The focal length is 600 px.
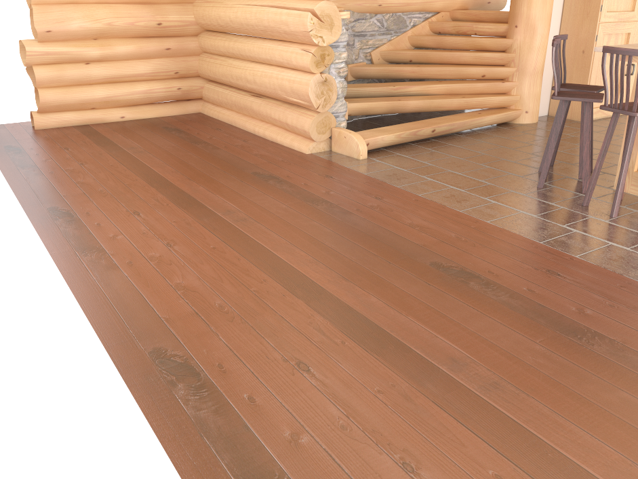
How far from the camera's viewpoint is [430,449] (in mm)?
2435

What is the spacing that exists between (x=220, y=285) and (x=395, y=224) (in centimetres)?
162

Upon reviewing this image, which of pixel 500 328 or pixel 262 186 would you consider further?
pixel 262 186

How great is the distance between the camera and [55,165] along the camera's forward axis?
6412mm

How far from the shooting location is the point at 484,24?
8.29 metres

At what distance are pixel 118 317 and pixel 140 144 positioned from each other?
4.30m

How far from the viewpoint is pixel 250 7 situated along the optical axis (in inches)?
283

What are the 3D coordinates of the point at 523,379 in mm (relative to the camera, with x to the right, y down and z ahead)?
(976, 670, 2865)

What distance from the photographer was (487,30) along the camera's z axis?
8.32m

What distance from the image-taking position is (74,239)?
4525 mm

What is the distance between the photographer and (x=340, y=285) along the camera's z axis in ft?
12.5

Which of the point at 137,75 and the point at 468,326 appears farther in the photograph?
the point at 137,75

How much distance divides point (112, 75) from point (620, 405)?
767 centimetres

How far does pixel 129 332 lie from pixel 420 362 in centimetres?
157

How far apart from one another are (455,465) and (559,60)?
477 centimetres

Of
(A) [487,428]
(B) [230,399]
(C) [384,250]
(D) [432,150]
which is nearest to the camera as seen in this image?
(A) [487,428]

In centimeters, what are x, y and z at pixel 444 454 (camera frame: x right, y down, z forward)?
(50, 86, 241)

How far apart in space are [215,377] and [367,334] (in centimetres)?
84

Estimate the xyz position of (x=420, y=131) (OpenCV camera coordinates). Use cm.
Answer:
(121, -128, 716)

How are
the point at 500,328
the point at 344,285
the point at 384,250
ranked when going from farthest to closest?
the point at 384,250
the point at 344,285
the point at 500,328

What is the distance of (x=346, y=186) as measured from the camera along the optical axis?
5691 mm

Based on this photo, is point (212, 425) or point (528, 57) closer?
point (212, 425)

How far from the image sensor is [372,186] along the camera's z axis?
18.7 feet
